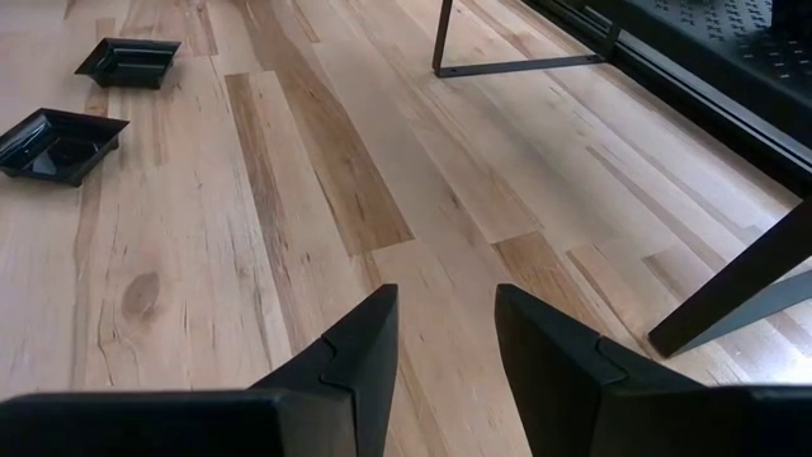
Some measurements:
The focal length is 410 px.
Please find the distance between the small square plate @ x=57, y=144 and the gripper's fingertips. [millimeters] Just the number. 312
